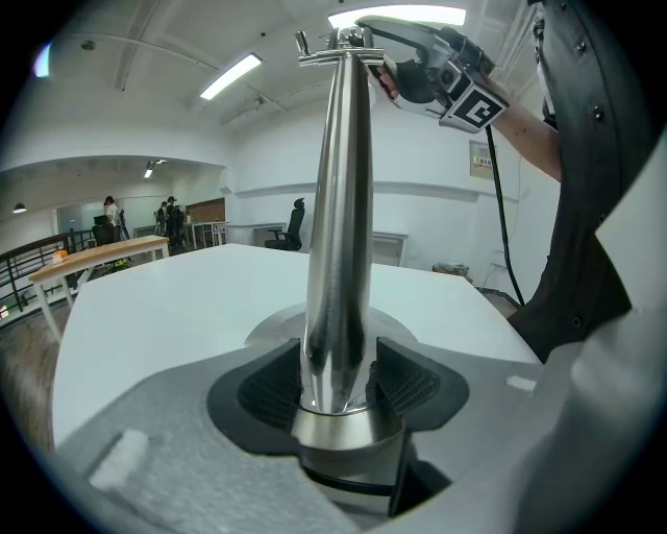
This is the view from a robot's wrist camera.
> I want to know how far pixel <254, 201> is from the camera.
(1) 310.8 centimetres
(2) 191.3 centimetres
1
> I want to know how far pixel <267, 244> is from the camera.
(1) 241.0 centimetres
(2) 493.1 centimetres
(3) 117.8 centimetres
1
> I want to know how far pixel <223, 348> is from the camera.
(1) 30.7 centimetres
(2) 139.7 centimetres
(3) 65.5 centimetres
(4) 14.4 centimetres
4
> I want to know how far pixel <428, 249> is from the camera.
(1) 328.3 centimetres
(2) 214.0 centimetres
2
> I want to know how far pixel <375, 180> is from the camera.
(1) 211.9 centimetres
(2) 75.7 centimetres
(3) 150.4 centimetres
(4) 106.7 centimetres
1
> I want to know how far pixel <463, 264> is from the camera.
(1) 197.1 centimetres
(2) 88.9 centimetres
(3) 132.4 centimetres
1
